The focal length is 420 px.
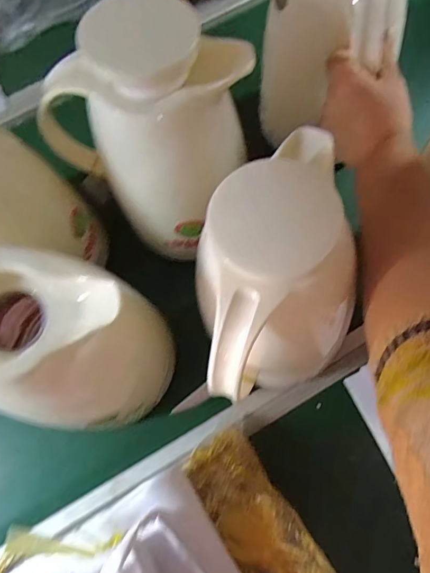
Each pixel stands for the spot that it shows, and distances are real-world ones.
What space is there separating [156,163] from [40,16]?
467 millimetres

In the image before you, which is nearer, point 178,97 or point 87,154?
point 178,97

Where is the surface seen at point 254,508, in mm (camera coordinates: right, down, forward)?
(39, 215, 390)

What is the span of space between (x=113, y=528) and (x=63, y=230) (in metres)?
0.289

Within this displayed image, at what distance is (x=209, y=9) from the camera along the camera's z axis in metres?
0.679

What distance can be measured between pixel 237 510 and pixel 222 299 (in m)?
0.225

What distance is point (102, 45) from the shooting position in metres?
0.325

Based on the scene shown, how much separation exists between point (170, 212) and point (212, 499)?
0.945 ft

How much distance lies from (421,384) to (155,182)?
298 mm

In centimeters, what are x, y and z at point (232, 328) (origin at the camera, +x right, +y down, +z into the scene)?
(1.4, 3.1, 29.9)

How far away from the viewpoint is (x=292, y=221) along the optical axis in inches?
11.20

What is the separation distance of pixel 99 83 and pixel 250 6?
1.500ft

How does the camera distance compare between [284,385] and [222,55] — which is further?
[284,385]

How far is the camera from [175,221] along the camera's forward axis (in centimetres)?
45.7

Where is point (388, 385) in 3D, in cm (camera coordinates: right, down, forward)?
(11.3, 6.5, 25.8)

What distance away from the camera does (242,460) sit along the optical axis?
42.2 centimetres

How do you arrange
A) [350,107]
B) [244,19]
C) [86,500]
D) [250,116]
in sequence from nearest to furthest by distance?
[350,107]
[86,500]
[250,116]
[244,19]

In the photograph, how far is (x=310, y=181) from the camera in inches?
11.44

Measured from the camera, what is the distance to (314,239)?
281mm

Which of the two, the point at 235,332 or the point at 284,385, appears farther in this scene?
the point at 284,385

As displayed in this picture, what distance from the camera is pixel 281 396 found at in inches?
18.70

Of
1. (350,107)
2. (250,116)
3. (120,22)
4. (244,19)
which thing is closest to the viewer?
(120,22)

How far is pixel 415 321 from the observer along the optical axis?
26.6 centimetres
